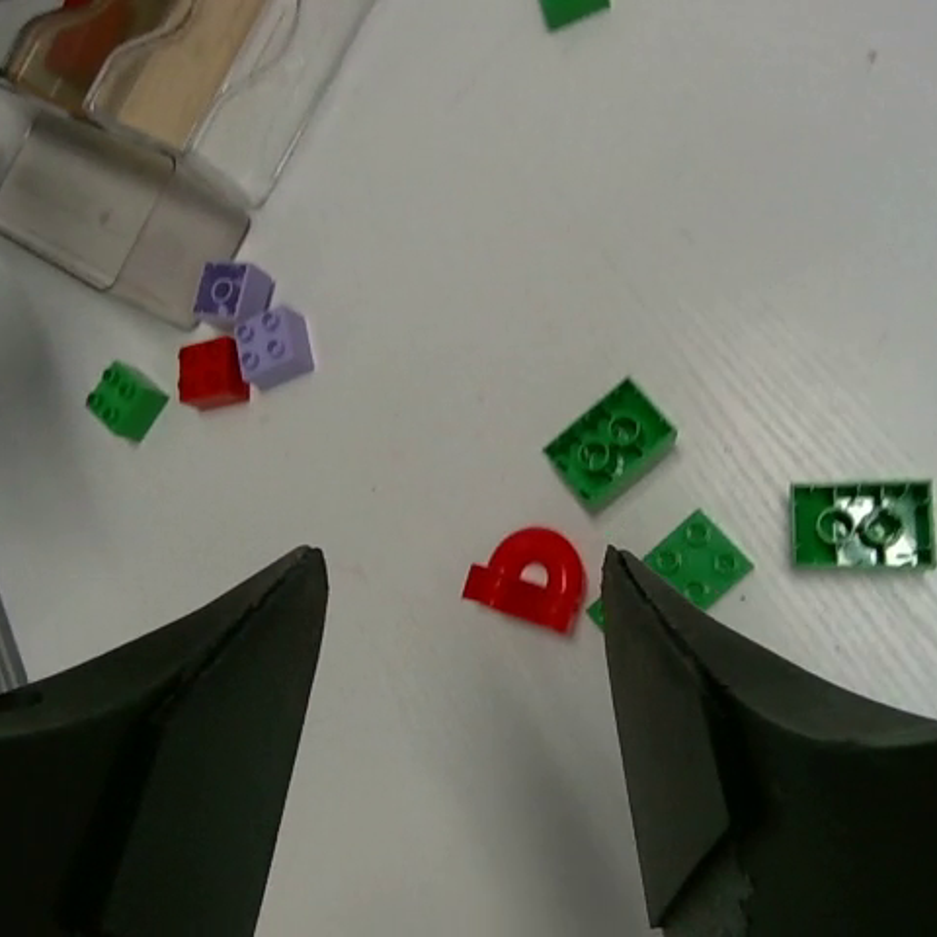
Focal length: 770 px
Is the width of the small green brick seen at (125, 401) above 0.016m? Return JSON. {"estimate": true}
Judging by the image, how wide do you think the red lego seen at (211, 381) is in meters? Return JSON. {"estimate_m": 0.03}
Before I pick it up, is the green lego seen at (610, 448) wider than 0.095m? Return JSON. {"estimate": false}
